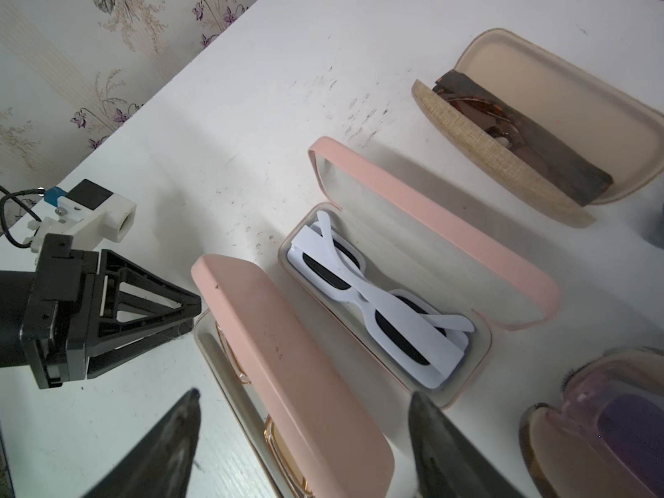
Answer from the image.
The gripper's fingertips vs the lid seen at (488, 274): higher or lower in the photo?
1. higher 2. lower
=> 2. lower
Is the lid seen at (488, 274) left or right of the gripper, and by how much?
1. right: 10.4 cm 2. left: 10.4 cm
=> 1. right: 10.4 cm
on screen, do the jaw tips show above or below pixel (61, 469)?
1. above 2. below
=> 1. above
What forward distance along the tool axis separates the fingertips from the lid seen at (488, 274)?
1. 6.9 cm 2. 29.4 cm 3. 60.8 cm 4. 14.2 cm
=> 1. 6.9 cm
